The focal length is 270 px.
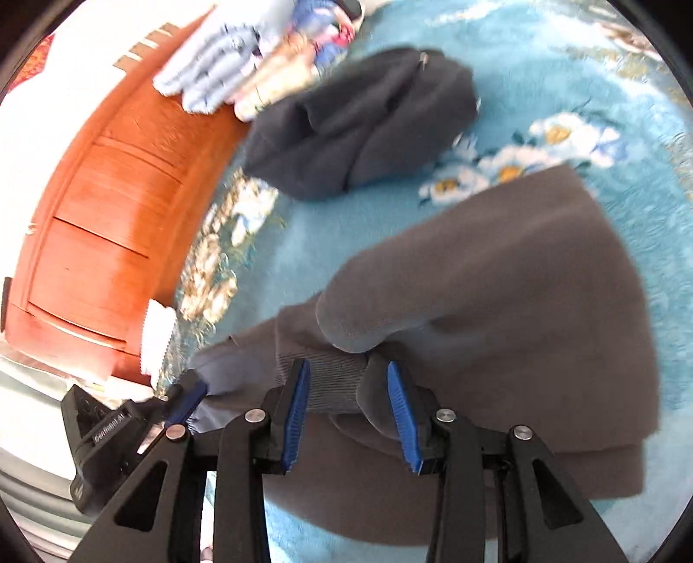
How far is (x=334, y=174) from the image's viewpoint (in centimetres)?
26.7

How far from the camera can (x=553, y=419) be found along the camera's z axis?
0.100 m

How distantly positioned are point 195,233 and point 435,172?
744 millimetres

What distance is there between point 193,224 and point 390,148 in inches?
28.48

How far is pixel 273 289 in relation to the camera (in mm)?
340

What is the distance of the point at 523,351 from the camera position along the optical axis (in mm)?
120

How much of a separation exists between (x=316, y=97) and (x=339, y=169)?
85 mm

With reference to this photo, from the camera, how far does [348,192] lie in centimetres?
30.4

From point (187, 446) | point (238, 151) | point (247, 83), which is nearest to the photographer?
point (187, 446)

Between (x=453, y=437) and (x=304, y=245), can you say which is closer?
(x=453, y=437)

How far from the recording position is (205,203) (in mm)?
732

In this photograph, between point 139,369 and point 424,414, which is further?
point 139,369

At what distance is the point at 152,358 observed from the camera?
583 mm

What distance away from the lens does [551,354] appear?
11.1cm

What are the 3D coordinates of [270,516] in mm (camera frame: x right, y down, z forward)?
(-85, 248, 214)

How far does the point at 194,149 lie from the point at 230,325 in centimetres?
67.2

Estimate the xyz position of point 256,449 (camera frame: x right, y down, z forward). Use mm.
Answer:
(-27, 45, 67)

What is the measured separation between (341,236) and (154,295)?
0.660 meters

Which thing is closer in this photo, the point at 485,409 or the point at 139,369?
the point at 485,409

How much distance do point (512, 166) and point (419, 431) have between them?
0.736ft

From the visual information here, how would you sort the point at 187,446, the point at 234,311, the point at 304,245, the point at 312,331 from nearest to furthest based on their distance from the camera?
the point at 187,446
the point at 312,331
the point at 304,245
the point at 234,311

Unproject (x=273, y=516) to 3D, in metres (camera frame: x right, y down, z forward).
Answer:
(-0.080, 0.243, 0.212)

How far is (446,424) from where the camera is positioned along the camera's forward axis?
0.235ft
